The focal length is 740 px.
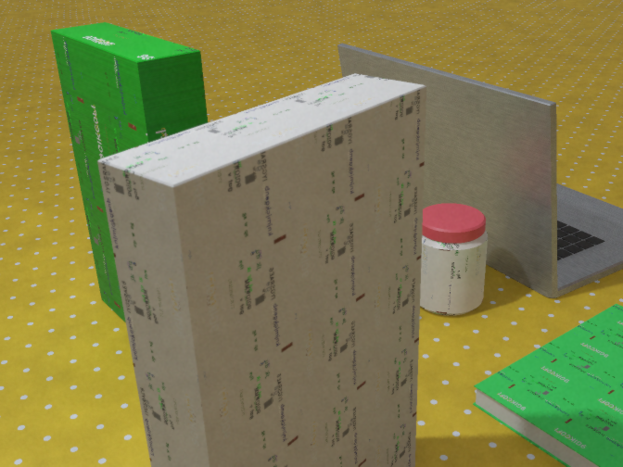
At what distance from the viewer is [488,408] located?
0.629 m

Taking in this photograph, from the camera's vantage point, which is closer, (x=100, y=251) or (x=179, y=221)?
(x=179, y=221)

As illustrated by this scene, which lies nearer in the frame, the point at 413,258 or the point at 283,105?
the point at 283,105

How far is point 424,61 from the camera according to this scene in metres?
1.804

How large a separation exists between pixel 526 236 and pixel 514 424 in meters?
0.240

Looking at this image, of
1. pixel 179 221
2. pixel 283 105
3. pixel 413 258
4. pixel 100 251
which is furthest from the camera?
pixel 100 251

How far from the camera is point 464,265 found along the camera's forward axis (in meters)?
0.739

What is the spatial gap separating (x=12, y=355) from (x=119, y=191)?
470mm

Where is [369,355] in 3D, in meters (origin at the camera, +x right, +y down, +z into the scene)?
(0.037, 0.078, 0.474)

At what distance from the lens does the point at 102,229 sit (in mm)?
751

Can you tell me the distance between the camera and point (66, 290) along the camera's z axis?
33.50 inches

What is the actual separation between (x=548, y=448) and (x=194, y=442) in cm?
32.7

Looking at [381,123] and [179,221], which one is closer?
[179,221]

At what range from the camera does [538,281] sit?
0.795 metres

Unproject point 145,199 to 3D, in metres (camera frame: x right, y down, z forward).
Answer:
(-0.074, -0.015, 0.329)

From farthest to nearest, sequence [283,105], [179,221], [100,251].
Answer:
1. [100,251]
2. [283,105]
3. [179,221]

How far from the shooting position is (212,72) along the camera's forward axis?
1.778 metres

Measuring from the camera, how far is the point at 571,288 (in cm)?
79.9

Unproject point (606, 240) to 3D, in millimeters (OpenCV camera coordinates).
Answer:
(357, 8, 885)

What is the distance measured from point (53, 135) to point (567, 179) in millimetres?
913

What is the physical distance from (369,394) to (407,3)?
2.339m

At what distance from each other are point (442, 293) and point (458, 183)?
0.154 metres

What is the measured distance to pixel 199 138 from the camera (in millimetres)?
366
